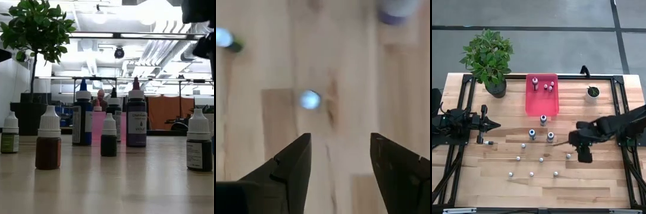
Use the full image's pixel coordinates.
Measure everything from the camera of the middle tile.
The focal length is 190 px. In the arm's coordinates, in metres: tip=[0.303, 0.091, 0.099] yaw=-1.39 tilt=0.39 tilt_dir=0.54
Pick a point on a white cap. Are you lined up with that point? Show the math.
White cap: at (309, 99)
Spot straight below the gripper: (347, 124)
Offset right in the image ≈ -0.035 m
Offset up in the image ≈ 0.027 m
Image right, in the arm's axes = (cos(yaw), sin(yaw)) = (cos(-1.39), sin(-1.39)) = (0.180, -0.984)
Image up, in the arm's axes = (-sin(yaw), cos(yaw)) = (0.984, 0.180)
Move = offset right × image right + offset up × image up = -0.035 × (0.180, -0.984) + 0.027 × (0.984, 0.180) = (0.020, 0.039) m
Goal = tip + move = (0.303, 0.091) + (0.020, 0.039) = (0.323, 0.130) m
Length of the move = √(0.020² + 0.039²) = 0.044 m
Lined up (within 0.02 m)? 0.044 ≥ 0.02, so no
